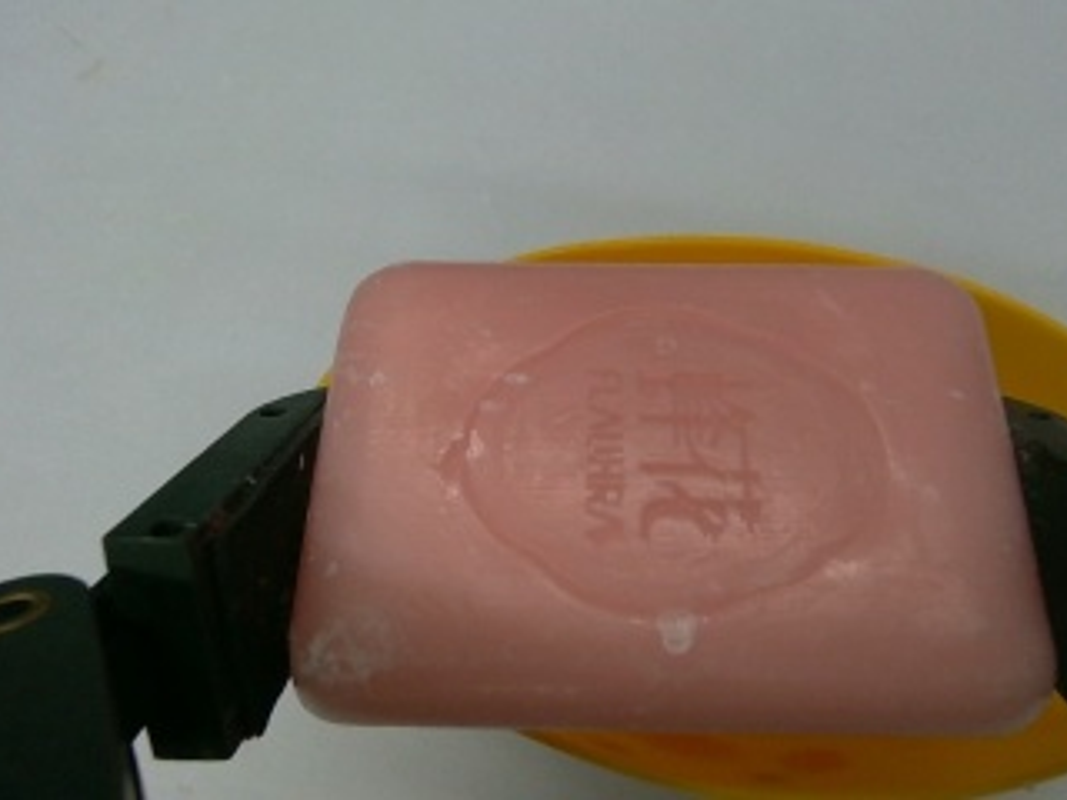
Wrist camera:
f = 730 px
Input: Across, is the pink soap bar bigger than 100 mm?
Output: no
